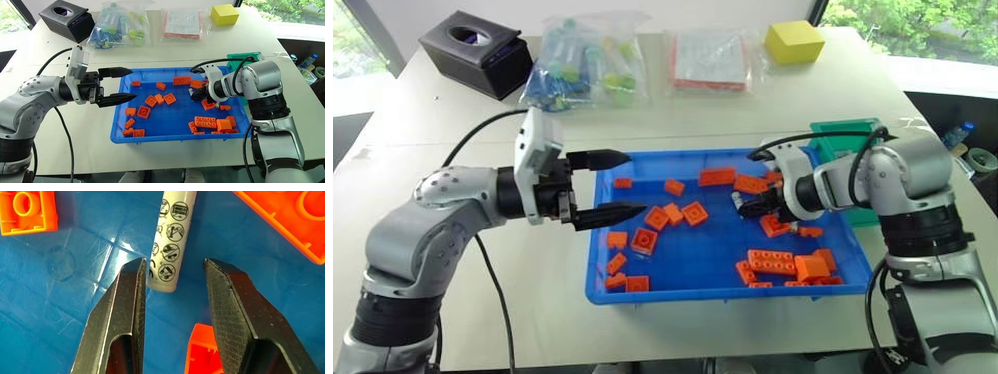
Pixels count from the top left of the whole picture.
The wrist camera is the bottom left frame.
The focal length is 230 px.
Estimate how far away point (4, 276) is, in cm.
14.5
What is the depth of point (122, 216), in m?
0.12
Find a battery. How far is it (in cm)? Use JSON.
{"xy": [174, 242], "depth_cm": 10.2}
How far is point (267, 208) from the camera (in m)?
0.09
